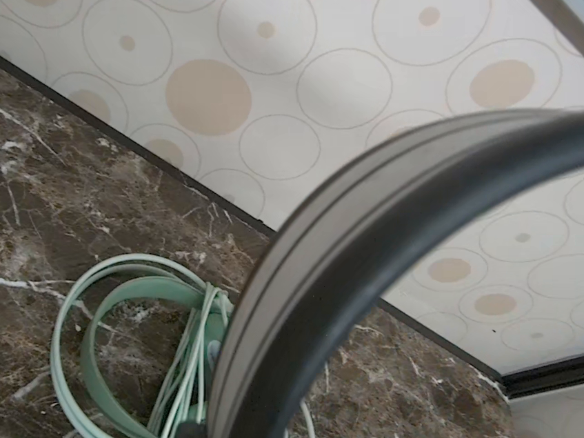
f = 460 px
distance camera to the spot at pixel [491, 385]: 87.3 centimeters
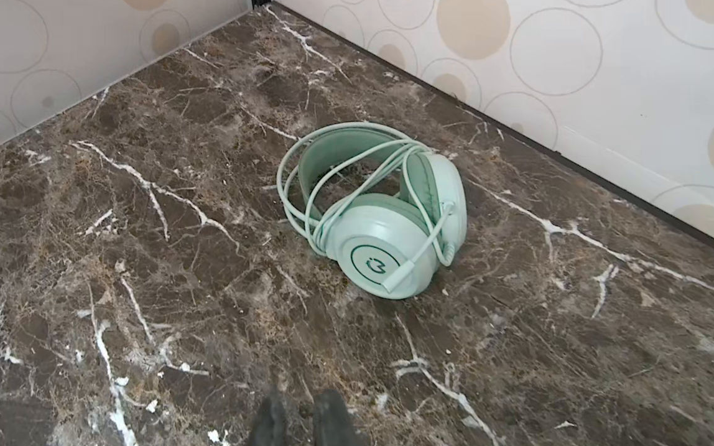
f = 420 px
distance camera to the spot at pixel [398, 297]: 42.2 centimeters
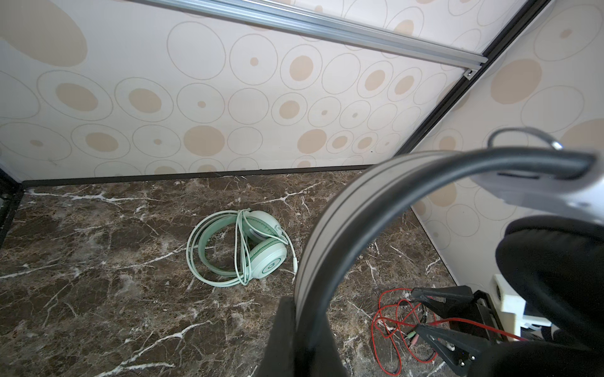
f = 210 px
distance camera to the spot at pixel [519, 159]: 6.5 centimeters
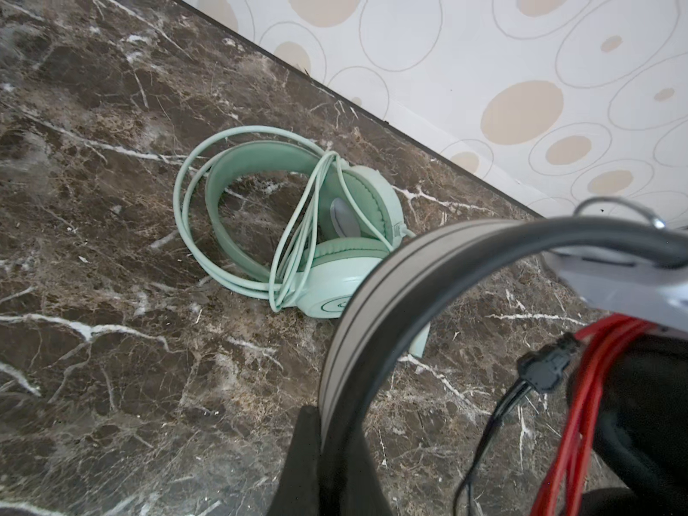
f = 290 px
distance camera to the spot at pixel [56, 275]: 21.9 centimeters
